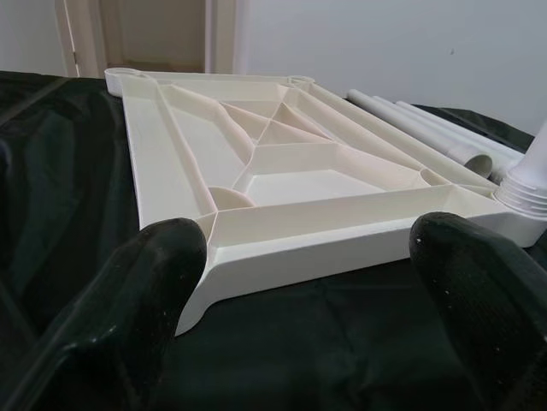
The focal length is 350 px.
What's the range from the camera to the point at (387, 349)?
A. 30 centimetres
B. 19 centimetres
B. 19 centimetres
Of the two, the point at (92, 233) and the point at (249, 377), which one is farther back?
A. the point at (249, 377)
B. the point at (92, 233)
B. the point at (92, 233)
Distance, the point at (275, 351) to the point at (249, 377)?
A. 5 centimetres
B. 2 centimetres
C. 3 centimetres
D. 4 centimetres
B. 2 centimetres
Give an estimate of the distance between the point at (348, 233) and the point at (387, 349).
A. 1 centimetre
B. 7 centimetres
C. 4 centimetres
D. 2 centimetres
B. 7 centimetres
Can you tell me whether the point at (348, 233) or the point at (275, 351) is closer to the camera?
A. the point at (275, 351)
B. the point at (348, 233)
A. the point at (275, 351)
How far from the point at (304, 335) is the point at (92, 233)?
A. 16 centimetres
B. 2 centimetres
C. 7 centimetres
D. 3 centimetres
A. 16 centimetres
